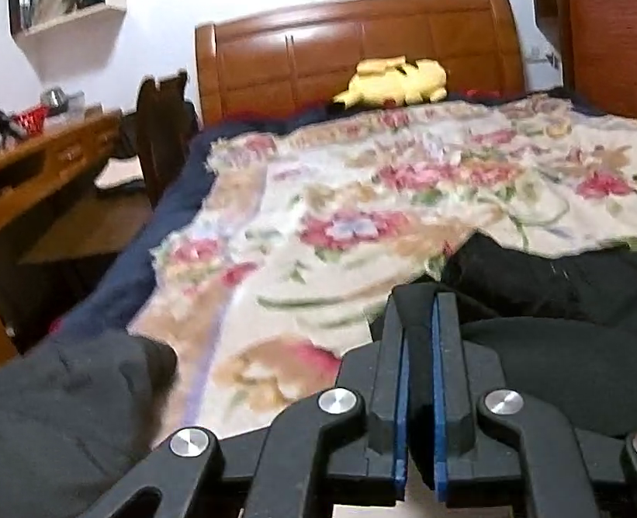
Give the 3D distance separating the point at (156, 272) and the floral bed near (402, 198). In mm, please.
502 mm
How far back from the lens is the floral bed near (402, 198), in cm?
95.9 cm
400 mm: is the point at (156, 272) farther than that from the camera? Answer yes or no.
yes
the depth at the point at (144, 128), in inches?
48.4 in
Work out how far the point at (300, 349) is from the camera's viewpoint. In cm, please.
54.6 cm
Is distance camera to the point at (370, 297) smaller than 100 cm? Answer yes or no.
yes
